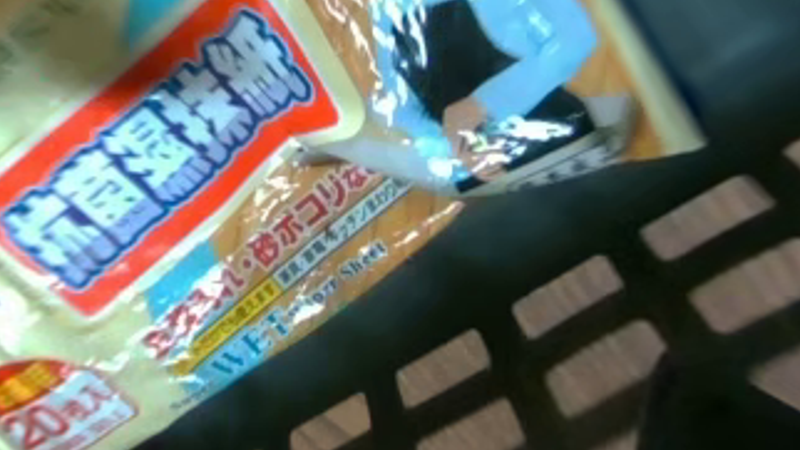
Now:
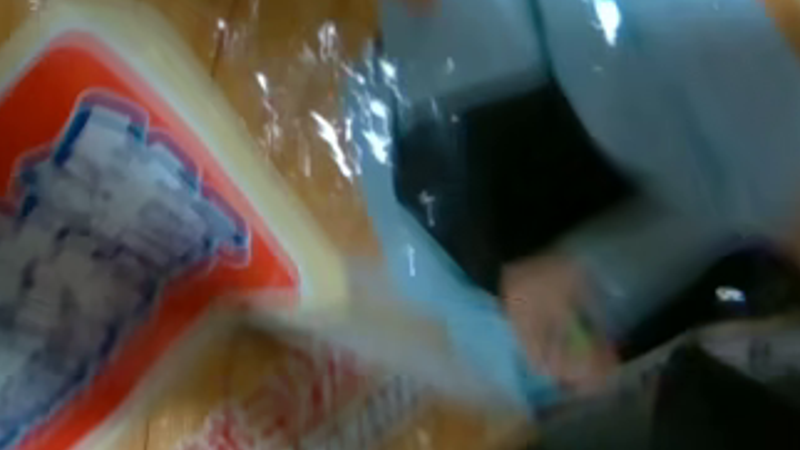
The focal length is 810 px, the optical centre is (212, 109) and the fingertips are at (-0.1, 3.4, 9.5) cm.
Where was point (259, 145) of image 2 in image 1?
[325, 40]
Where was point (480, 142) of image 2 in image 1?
[432, 28]
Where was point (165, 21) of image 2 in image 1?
out of view
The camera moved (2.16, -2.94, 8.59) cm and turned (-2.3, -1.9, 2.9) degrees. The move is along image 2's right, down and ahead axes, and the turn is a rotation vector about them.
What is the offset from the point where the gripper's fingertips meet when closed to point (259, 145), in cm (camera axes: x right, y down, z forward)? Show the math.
Match in image 1: (325, 40)
Lens distortion: small
With the camera's turn undone = (325, 40) rotated by (2.3, 1.9, -2.9) degrees = (349, 0)
Shift in y = 0 - 145 = -145 px
Pixels from centre = 0 - 109 = -109 px
Depth = (focal length * move down - pixels from centre * move ahead) / shift = (810 * (-2.94) - (-109) * 8.59) / (-145) = (-2381.4 - (-936.31)) / (-145) = -1445.09 / (-145) = 10.0 cm
Right of the camera = (x - centre x) * depth / focal length = (259 - 212) * 10.0 / 810 = 0.6 cm
Down from the camera = (y - centre y) * depth / focal length = (145 - 109) * 10.0 / 810 = 0.4 cm
Offset = (right, down, depth) - fingertips = (0.6, 0.4, 10.0) - (-0.1, 3.4, 9.5) = (0.7, -3.0, 0.5) cm
Between the fingers? no
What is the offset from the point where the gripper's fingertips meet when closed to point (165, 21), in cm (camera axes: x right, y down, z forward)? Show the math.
Match in image 1: out of view, so can't triangulate
Depth ≈ 10.0 cm
Right of the camera = (x - centre x) * depth / focal length = (165 - 212) * 10.0 / 810 = -0.6 cm
Down from the camera = (y - centre y) * depth / focal length = (21 - 109) * 10.0 / 810 = -1.1 cm
Offset = (right, down, depth) - fingertips = (-0.6, -1.1, 10.0) - (-0.1, 3.4, 9.5) = (-0.5, -4.5, 0.5) cm
Between the fingers? no
